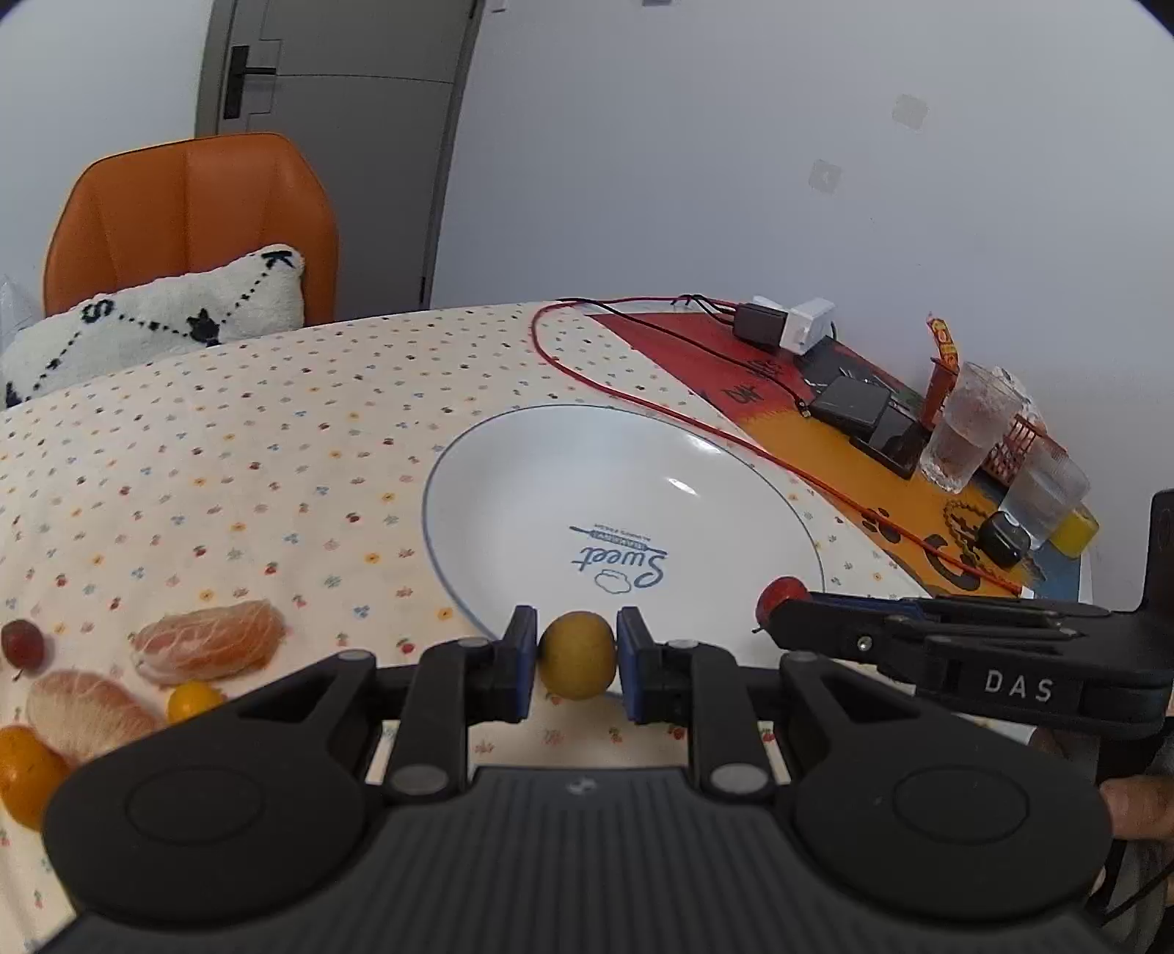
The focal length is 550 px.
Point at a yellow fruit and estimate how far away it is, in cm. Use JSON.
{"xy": [578, 656], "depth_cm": 13.3}
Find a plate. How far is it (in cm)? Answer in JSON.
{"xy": [513, 505], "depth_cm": 30.3}
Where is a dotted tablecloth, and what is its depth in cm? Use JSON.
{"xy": [220, 439], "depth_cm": 30.1}
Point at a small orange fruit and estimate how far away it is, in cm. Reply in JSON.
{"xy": [193, 698], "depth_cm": 15.7}
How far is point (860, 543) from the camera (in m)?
0.362
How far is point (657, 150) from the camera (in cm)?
101.2
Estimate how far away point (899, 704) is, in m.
0.074
